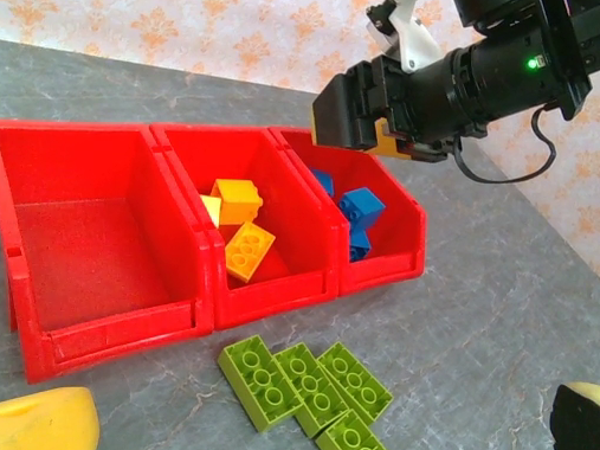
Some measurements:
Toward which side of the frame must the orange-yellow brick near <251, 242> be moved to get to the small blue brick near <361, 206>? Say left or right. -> right
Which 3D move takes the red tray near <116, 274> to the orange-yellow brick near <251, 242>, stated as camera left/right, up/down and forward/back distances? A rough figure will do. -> 100 mm right, 25 mm up, 60 mm forward
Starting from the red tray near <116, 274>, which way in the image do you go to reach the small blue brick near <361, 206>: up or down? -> up
